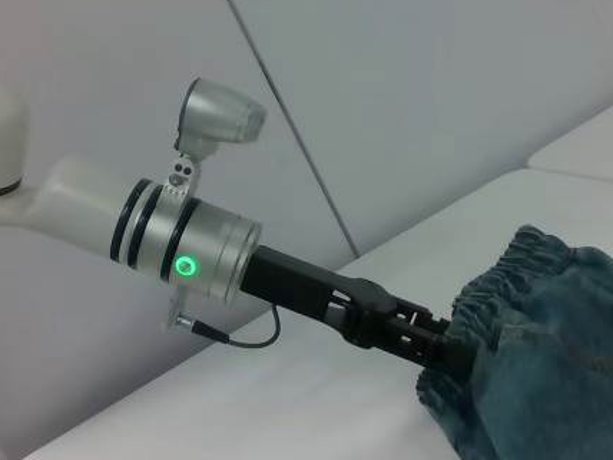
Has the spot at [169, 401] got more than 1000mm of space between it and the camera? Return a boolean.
False
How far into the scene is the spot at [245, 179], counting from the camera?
828mm
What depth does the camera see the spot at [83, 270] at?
806mm
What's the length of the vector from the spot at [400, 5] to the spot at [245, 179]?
224mm
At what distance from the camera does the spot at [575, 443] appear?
457mm
